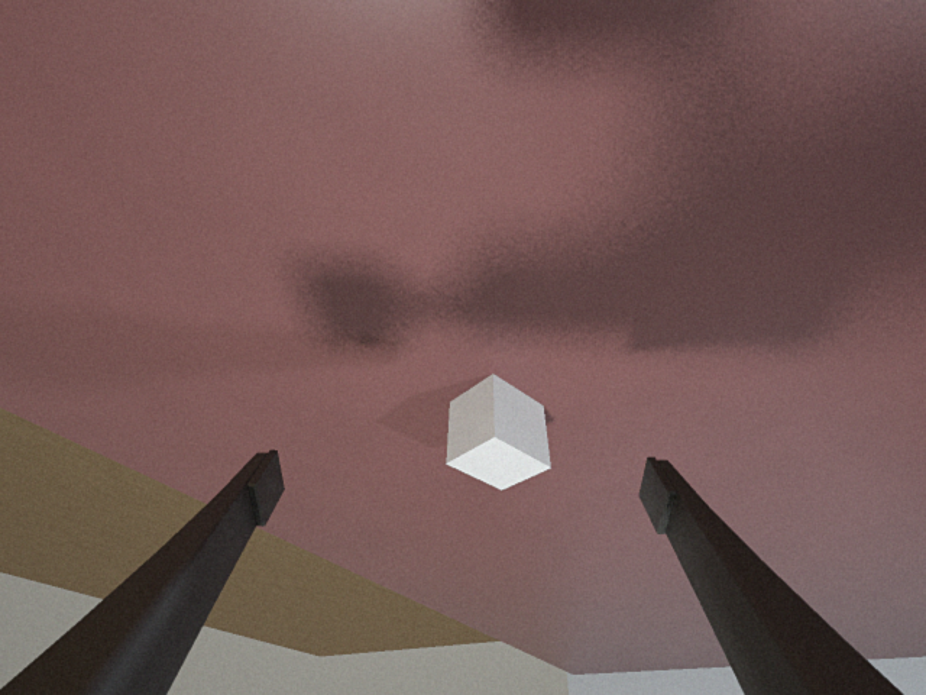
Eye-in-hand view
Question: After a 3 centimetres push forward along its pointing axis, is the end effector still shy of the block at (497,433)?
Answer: yes

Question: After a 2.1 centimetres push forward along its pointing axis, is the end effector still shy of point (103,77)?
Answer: yes

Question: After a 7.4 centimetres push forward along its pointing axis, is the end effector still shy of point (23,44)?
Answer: no

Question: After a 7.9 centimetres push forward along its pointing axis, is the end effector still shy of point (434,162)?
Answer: no

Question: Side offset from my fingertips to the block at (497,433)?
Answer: 1.4 centimetres to the right, approximately.

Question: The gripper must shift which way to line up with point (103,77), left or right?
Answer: That's left.

